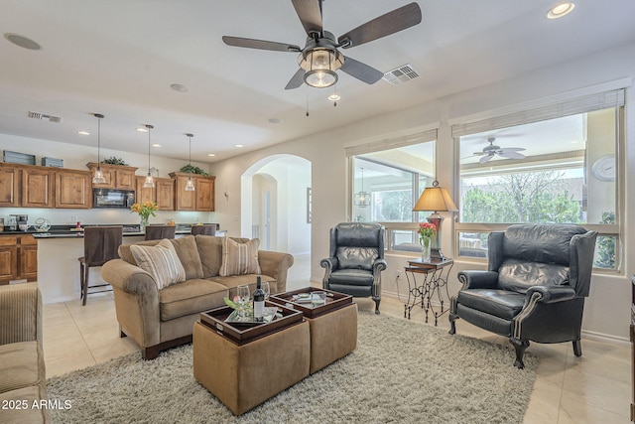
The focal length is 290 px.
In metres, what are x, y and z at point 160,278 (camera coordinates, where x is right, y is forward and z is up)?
(-1.48, 2.75, -0.62)

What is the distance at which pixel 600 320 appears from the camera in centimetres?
284

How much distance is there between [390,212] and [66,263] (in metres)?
4.75

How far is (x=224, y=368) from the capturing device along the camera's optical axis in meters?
1.77

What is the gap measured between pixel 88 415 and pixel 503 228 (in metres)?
4.07

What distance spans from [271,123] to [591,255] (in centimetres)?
433

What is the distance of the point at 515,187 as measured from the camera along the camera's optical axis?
3.50 meters

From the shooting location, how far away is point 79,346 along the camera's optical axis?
2684mm

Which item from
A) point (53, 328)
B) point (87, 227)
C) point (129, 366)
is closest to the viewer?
point (129, 366)

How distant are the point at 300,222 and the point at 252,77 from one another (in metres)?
6.38

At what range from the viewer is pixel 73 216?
6.30 metres

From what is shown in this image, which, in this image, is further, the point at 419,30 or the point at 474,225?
the point at 474,225

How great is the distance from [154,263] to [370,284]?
234 centimetres

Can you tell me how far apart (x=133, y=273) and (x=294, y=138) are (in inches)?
162

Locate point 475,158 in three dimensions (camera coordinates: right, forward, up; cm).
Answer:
(203, 377, 69)

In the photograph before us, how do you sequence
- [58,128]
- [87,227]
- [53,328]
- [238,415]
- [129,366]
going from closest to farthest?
[238,415] → [129,366] → [53,328] → [87,227] → [58,128]

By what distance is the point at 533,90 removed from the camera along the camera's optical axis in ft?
10.6

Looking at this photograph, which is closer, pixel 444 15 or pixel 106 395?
pixel 106 395

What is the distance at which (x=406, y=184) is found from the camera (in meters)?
4.54

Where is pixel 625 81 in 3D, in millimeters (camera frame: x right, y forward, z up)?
(2862, 2727, 1208)

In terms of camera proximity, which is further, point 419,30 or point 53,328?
point 53,328

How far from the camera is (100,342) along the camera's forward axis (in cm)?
277

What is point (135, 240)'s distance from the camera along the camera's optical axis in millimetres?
4766
